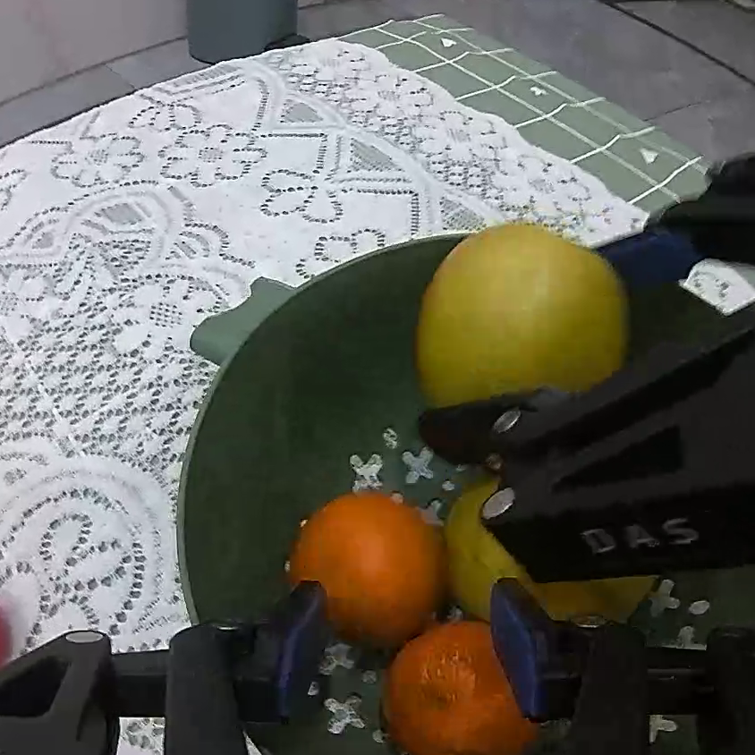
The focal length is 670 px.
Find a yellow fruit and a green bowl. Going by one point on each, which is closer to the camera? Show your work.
Yellow fruit: at (521, 309), depth ≈ 16.7 cm
Green bowl: at (312, 406), depth ≈ 21.3 cm
Depths: 16.7 < 21.3
Closer: yellow fruit
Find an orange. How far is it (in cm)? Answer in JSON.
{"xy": [451, 713], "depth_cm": 15.2}
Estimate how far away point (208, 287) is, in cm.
30.2
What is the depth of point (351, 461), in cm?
24.4
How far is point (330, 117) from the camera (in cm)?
39.4
